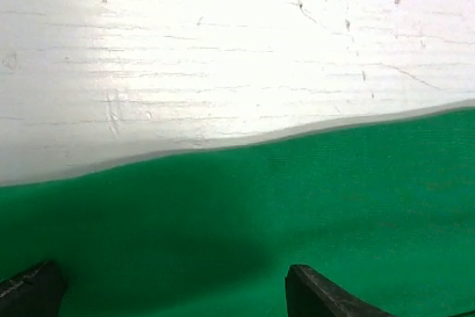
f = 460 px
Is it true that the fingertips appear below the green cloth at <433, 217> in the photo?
Yes.

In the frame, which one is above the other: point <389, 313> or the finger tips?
The finger tips.

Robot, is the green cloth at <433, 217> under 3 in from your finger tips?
No.

